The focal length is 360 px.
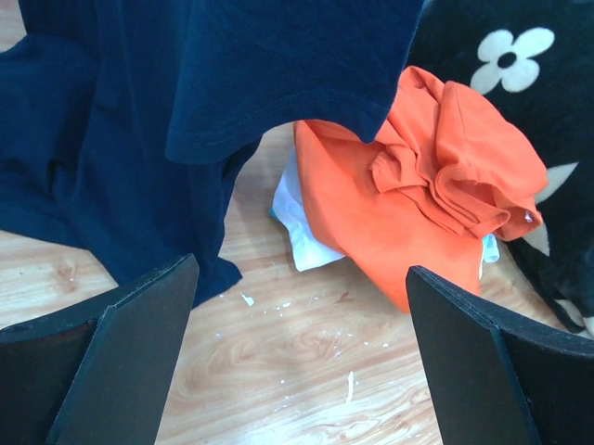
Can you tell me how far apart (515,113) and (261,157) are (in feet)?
1.227

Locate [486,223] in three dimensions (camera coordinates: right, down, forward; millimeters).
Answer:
(192, -2, 376)

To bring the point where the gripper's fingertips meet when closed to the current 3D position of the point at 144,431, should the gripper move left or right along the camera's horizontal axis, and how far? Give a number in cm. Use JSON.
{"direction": "left", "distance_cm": 4.5}

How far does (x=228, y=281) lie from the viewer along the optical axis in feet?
1.229

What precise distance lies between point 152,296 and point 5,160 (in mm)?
327

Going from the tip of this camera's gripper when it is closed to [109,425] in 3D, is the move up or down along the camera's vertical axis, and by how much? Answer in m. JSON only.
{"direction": "down", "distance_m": 0.029}

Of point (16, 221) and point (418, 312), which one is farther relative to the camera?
point (16, 221)

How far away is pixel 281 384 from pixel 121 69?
32.8 centimetres

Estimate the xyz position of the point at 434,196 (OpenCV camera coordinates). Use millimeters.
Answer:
(141, -32, 386)

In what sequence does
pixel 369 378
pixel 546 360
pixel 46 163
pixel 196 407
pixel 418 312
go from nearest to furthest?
pixel 546 360 < pixel 418 312 < pixel 196 407 < pixel 46 163 < pixel 369 378

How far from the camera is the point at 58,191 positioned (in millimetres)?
341

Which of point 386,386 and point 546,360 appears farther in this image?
point 386,386

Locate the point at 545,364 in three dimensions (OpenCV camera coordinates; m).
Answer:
(0.044, 0.025, 0.064)

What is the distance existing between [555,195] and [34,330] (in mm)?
591

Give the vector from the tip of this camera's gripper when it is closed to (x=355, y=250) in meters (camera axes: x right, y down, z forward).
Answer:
(0.049, 0.005, 0.187)

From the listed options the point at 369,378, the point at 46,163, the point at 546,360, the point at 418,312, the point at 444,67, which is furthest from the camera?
the point at 444,67

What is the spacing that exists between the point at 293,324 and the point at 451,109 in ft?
0.955

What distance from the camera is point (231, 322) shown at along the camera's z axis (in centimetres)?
35.9

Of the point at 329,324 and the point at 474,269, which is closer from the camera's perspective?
the point at 474,269

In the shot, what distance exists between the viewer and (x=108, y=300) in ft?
0.312

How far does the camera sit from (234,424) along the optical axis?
31.1 centimetres

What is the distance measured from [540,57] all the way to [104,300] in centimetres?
62.1

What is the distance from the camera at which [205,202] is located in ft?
0.896

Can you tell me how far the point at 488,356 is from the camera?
0.275ft

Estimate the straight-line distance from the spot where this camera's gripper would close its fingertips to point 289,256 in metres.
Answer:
0.280

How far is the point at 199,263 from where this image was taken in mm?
355

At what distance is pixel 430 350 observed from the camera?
0.121m
